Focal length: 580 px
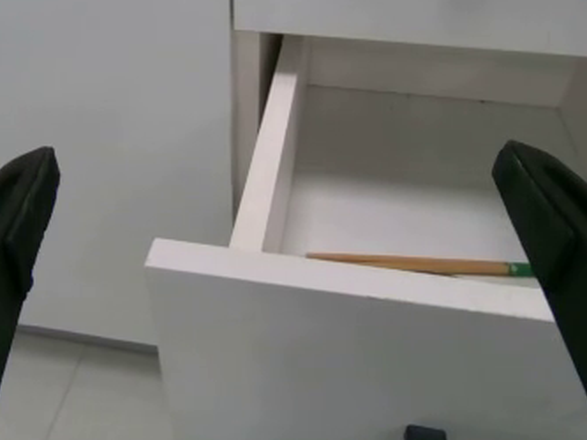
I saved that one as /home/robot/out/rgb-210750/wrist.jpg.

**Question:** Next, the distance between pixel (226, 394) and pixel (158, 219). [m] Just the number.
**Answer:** 0.241

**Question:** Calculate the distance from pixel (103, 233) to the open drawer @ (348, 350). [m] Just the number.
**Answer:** 0.341

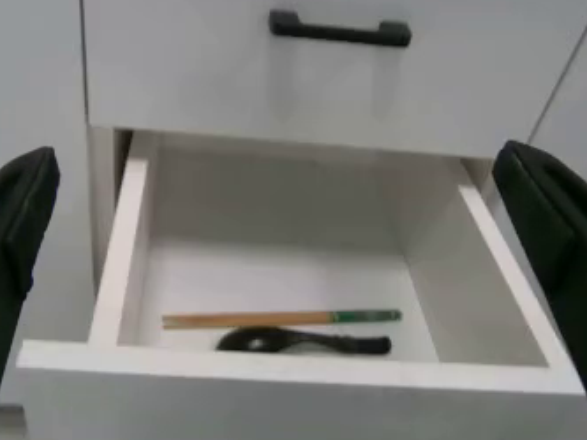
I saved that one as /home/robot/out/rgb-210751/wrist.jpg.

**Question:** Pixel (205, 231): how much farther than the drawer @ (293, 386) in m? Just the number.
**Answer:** 0.298

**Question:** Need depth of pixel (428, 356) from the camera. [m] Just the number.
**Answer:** 0.579

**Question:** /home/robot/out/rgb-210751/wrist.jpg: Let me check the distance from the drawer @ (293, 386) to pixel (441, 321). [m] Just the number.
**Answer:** 0.287

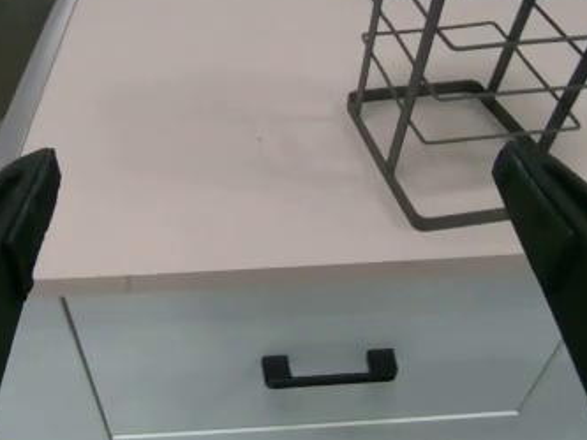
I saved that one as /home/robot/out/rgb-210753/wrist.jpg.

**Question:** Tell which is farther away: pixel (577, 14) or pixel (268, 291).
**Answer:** pixel (577, 14)

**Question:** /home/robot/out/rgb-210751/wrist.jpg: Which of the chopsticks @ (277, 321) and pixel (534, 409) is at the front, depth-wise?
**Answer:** pixel (534, 409)

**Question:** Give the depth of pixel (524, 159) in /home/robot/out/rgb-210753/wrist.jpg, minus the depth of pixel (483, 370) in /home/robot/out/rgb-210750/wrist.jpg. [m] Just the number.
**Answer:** -0.155

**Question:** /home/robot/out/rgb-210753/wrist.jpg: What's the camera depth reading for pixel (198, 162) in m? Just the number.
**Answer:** 0.443

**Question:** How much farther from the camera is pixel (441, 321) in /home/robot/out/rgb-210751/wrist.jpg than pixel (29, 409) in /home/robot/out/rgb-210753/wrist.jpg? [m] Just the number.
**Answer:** 0.149

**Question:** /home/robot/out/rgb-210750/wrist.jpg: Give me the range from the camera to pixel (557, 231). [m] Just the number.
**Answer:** 0.110

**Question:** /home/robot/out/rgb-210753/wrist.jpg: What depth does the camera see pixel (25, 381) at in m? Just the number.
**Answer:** 0.399

